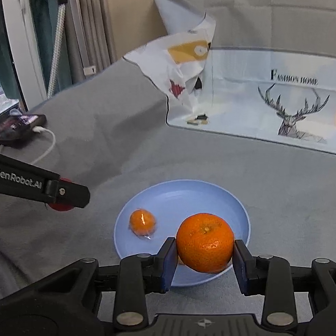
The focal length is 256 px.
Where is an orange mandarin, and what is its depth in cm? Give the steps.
Position in the image: (205, 243)
Edge pixels: (176, 238), (233, 248)
Span in the image = √((233 - 176)² + (248 - 238)²) = 58 px
Physical span ≈ 3.1 cm
Distance = focal length × physical span / span in the image = 256 × 3.1 / 58 = 13.7 cm
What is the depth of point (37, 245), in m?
0.309
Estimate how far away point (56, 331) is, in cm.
4.6
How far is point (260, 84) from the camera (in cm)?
64.0
